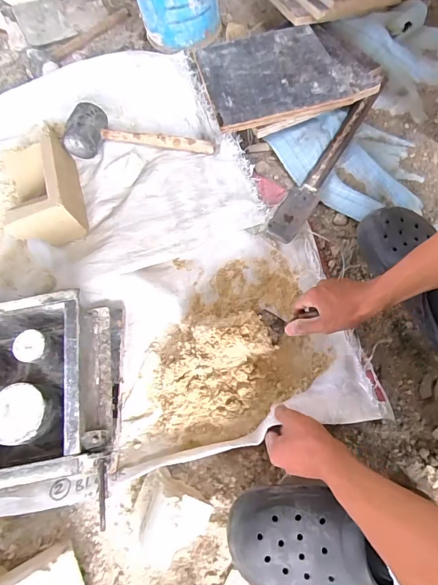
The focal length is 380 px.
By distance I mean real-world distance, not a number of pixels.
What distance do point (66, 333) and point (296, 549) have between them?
1.268ft

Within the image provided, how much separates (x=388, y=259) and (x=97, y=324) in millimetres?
473

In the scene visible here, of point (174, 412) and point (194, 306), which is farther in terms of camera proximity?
point (194, 306)

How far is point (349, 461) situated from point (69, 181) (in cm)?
63.4

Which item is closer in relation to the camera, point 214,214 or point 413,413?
point 413,413

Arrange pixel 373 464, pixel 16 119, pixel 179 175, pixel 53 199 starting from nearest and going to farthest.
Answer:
pixel 373 464
pixel 53 199
pixel 179 175
pixel 16 119

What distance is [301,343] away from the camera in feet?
2.03

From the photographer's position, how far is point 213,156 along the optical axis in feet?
2.42

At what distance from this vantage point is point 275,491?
0.48 m

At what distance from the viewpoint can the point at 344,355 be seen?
1.919ft

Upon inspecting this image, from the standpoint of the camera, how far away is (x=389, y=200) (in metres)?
0.66

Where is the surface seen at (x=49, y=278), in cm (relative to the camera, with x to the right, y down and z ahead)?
(-29.4, -2.5, 68.1)

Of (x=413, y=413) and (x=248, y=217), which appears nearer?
(x=413, y=413)

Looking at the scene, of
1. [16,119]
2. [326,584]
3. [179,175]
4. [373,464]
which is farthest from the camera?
[16,119]

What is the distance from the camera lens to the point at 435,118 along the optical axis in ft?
2.33

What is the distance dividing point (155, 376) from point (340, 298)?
1.002 ft

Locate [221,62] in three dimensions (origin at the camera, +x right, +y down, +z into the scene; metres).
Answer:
(0.005, -0.441, 0.715)

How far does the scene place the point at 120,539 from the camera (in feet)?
1.77

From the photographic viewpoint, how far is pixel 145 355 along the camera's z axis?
0.63 meters

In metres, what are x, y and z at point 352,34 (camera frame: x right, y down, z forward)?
(0.280, -0.540, 0.764)

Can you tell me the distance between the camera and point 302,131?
0.73 metres

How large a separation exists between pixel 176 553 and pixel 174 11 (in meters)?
0.93

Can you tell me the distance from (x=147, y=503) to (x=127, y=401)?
0.15 m
